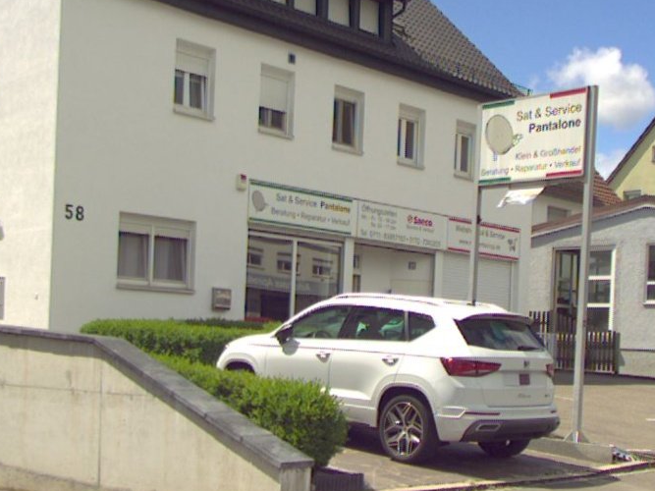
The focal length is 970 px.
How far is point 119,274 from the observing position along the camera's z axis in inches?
701

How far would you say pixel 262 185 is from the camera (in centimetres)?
2000

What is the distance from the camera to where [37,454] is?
1006 cm

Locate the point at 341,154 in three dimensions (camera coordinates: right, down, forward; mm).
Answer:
(263, -1888, 21570)

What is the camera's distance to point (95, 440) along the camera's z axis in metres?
9.26

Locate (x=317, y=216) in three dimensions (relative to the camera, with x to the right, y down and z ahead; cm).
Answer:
(-25, -57, 2102)

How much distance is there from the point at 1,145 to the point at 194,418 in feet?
38.8

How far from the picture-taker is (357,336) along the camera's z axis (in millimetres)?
10305

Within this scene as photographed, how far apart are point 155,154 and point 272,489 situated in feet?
38.6

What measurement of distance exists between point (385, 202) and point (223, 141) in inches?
187

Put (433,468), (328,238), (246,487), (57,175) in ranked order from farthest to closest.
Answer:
(328,238) → (57,175) → (433,468) → (246,487)

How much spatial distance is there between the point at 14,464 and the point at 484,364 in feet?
17.1

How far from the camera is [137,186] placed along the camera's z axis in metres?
17.9

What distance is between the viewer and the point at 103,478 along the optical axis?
909 centimetres

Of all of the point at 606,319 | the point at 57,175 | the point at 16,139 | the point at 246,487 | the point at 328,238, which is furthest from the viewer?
the point at 606,319

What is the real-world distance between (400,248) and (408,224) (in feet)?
3.79

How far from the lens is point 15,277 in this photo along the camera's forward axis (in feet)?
57.6

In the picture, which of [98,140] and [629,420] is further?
[98,140]

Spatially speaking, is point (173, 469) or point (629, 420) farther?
point (629, 420)

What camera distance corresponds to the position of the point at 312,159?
2098 centimetres

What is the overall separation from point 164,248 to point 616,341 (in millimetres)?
13690

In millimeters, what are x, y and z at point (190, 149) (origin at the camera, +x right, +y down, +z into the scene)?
(-2652, -1749, 18768)
